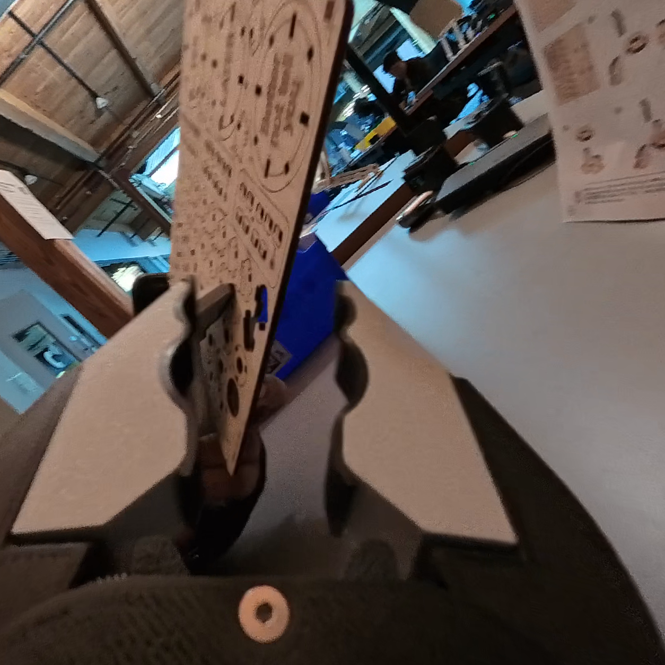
Distance between the blue bin at (304, 306) and the grey worktop at (530, 361) please
Use inches. Digits only. -> 11.8
I wonder if the thin laser-cut wooden sheet at (254, 140) is further away from the camera than the blue bin at (304, 306). -> Nope.
What distance is the grey worktop at (530, 361) from the camera at, in inches? Digits only. -> 9.6
which is deeper point (335, 53) or point (560, 344) -> point (560, 344)
